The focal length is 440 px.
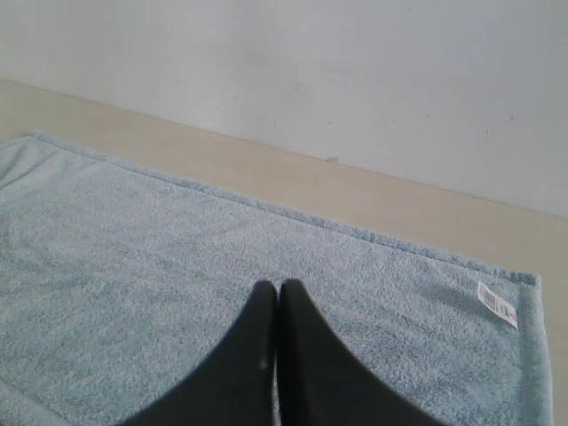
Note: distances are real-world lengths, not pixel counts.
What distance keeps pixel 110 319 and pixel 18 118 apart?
553 mm

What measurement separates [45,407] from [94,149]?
0.453 m

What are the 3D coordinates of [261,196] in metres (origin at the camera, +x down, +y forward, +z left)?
(0.003, 0.585, 0.028)

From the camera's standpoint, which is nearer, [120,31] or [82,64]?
[120,31]

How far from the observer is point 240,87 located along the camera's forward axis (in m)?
0.719

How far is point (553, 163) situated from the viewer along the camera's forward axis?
1.890 feet

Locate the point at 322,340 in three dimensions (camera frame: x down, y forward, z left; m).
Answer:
(0.029, 0.086, -0.008)

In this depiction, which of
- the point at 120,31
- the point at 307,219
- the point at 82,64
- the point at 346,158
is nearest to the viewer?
the point at 307,219

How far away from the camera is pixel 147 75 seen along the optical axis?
788 millimetres

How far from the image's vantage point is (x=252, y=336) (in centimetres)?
8.6

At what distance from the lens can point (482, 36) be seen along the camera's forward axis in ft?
1.789

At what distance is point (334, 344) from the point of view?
0.278 ft

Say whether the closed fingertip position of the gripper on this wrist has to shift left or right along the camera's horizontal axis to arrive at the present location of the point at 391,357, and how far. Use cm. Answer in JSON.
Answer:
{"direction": "right", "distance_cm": 9.0}

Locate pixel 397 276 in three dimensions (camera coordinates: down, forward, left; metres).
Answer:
(0.085, 0.454, -0.119)

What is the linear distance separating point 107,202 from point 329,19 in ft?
1.261

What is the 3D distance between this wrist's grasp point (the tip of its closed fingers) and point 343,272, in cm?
34.1

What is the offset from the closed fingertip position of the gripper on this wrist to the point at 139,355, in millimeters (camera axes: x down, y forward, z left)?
(93, 221, 110)

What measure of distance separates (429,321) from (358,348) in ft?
0.259

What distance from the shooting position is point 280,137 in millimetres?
731

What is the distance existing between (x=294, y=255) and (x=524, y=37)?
378 mm

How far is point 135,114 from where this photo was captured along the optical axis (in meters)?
0.836

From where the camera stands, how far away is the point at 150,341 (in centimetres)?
35.4

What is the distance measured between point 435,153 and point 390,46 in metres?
0.163

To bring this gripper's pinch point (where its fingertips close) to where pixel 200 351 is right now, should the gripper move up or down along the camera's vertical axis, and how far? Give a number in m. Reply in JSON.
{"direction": "down", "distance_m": 0.093}

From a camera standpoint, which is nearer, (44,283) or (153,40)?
(44,283)

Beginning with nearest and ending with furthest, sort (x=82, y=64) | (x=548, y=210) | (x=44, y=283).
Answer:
1. (x=44, y=283)
2. (x=548, y=210)
3. (x=82, y=64)

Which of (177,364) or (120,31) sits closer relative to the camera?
(177,364)
